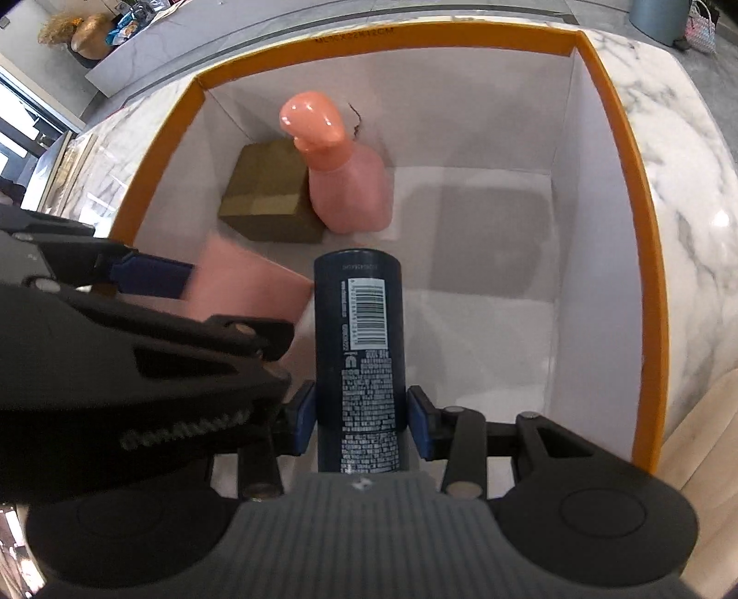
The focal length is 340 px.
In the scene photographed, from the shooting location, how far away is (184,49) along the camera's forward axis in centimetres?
132.8

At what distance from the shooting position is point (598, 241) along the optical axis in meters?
0.11

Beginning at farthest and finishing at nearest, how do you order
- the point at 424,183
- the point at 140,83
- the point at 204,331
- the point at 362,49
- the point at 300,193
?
the point at 140,83, the point at 424,183, the point at 300,193, the point at 362,49, the point at 204,331

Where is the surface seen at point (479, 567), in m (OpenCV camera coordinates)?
(0.015, 0.034, 0.034)

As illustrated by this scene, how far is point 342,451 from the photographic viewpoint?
0.412 ft

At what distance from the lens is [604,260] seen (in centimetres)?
10.4

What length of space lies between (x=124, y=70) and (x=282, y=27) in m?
1.25

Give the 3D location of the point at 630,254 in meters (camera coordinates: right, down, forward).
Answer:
(0.081, -0.017, 0.081)

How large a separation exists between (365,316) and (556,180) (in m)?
0.15

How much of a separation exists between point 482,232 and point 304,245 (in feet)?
0.38

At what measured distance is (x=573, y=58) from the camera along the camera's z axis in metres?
0.10

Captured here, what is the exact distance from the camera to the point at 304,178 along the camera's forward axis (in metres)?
0.19

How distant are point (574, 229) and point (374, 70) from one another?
12.9 cm

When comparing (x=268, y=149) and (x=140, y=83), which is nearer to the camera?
(x=268, y=149)

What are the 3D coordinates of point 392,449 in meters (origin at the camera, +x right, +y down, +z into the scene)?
(0.012, 0.055, 0.128)

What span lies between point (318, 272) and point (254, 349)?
58mm

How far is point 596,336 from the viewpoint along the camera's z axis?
10.9 centimetres

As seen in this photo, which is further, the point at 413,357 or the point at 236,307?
the point at 413,357

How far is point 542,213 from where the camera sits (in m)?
0.19

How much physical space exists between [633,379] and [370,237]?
0.572ft

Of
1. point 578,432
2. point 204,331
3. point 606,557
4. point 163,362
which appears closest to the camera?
point 606,557

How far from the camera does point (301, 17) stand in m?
1.10

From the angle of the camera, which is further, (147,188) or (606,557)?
(147,188)
